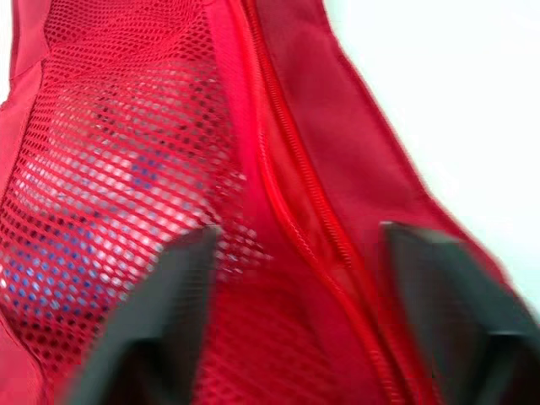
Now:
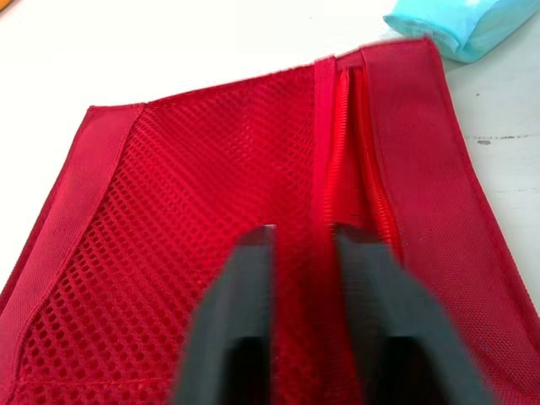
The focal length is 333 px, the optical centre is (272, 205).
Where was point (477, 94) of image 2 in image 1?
out of view
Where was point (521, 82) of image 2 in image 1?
out of view
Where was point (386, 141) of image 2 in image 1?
out of view
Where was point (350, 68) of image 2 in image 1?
out of view
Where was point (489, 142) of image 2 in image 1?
out of view
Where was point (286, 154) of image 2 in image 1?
out of view
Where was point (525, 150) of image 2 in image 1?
out of view
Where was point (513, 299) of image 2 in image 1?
on the gripper
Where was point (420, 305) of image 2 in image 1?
on the gripper
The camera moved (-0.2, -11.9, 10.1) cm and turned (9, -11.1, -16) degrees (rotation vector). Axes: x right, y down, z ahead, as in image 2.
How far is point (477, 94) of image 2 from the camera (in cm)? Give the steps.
Same point in image 1: out of view, so can't triangulate
Depth ≈ 13.6 cm
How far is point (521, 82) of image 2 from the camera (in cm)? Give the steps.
Same point in image 1: out of view, so can't triangulate
Depth ≈ 13.3 cm
